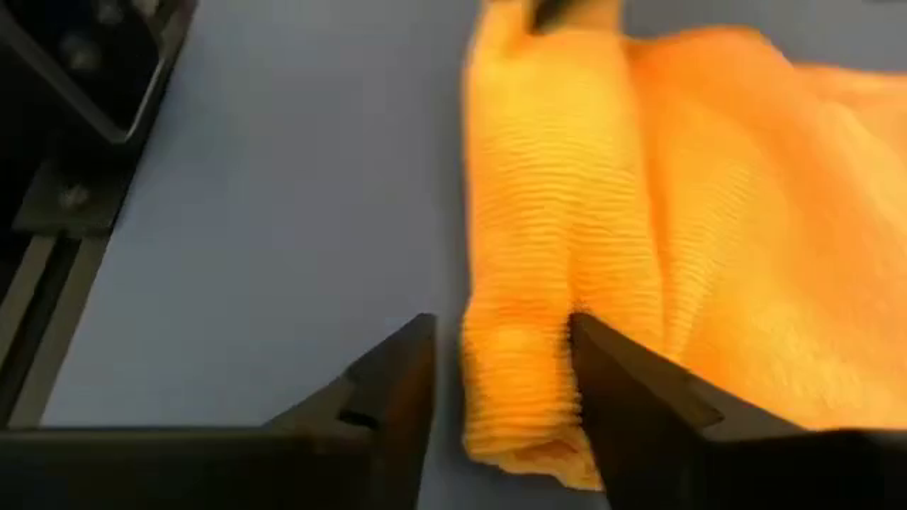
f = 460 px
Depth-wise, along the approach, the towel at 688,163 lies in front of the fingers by 0.025 m.
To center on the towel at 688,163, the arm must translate right.
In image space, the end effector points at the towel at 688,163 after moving up.
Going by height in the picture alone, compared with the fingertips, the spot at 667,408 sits lower.
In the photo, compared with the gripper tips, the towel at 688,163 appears higher.
